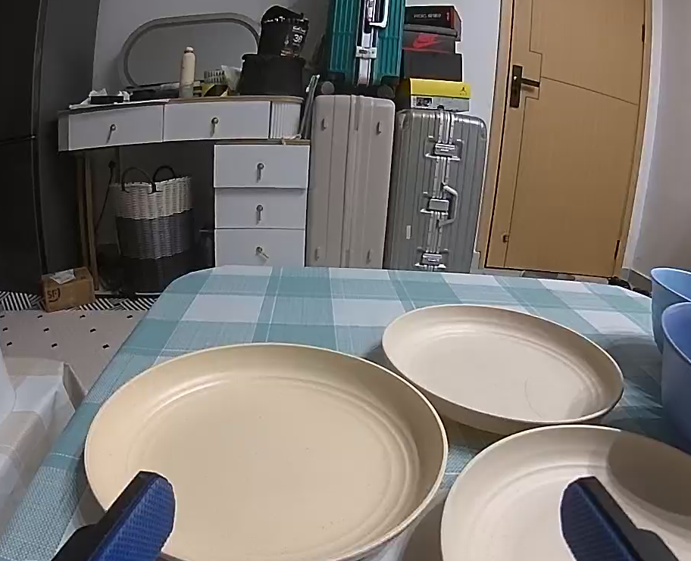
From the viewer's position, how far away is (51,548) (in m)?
0.190

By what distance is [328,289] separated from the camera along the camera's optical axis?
0.633 m

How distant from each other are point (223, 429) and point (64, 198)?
2.152 m

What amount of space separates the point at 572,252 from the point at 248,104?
85.86 inches

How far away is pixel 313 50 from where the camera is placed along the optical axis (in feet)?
7.095

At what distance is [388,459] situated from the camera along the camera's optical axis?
28.9 cm

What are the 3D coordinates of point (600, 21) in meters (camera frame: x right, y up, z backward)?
(1.573, 1.714, -2.294)

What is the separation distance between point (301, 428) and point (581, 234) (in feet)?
9.601

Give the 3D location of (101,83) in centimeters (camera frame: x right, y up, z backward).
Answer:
(-135.2, 113.2, -216.3)

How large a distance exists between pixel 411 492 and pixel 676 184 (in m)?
3.044

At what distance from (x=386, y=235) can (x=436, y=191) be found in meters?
0.298

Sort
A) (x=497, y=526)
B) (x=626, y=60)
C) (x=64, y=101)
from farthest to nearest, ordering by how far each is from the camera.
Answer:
1. (x=626, y=60)
2. (x=64, y=101)
3. (x=497, y=526)

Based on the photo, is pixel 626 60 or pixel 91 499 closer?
pixel 91 499

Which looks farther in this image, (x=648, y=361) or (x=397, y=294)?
(x=397, y=294)

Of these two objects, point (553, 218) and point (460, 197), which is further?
point (553, 218)

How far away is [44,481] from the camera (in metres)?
0.239

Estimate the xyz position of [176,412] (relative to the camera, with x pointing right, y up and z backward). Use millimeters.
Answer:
(-126, -95, -318)

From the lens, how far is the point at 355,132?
1.903m

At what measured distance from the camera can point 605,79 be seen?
2418mm

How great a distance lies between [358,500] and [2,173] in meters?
2.368

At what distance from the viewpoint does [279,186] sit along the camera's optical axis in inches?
76.73

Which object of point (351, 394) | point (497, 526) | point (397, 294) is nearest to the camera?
point (497, 526)

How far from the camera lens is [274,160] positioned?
1.913 m
